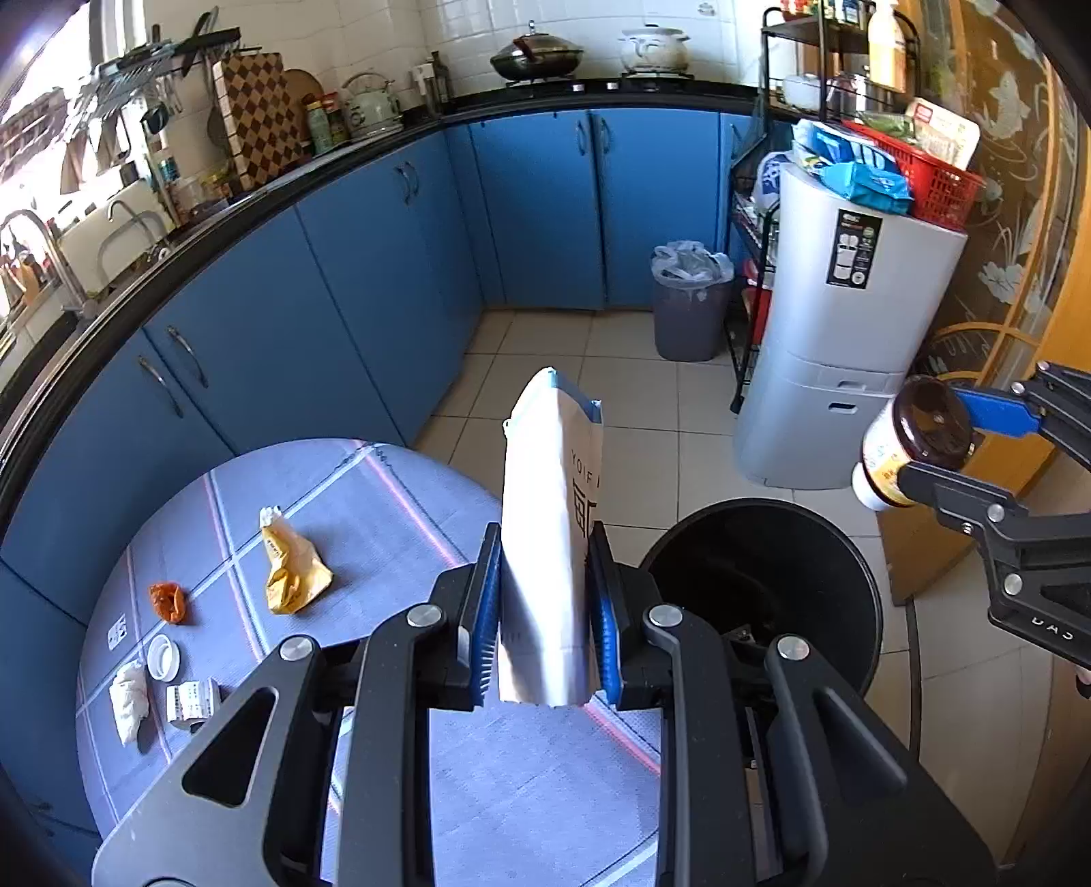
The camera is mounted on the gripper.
To fit around the white paper package at (x=549, y=546), the fingers should spread 0.8 inches.
Weighing the black trash bin at (x=846, y=615) against the white paper package at (x=549, y=546) for camera distance, the nearer is the white paper package.
The distance separating the white appliance at (x=846, y=328) and the blue checked cloth at (x=382, y=519) is roughly 29.5 inches.
The distance from the camera to the white appliance at (x=846, y=328) is 22.6 inches.
Of the grey lined bin at (x=689, y=301) and the yellow wrapper at (x=290, y=567), the shallower in depth is the yellow wrapper.
